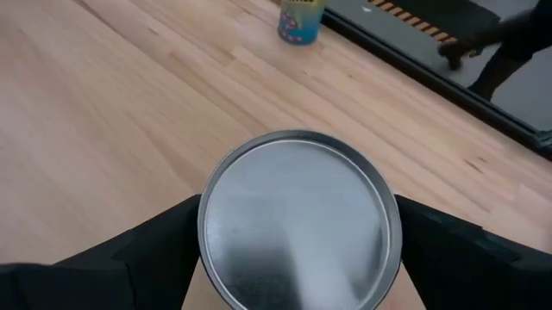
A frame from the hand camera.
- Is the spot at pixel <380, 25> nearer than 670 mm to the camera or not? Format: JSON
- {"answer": true}
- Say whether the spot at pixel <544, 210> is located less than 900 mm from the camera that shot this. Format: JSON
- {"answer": true}
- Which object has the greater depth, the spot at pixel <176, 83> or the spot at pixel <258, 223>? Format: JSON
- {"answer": "spot at pixel <176, 83>"}
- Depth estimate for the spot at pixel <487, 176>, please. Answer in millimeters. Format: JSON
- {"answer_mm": 388}
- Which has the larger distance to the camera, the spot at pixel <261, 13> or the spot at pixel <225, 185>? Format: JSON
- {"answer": "spot at pixel <261, 13>"}
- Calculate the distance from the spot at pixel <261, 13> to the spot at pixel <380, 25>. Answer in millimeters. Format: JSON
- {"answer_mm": 212}
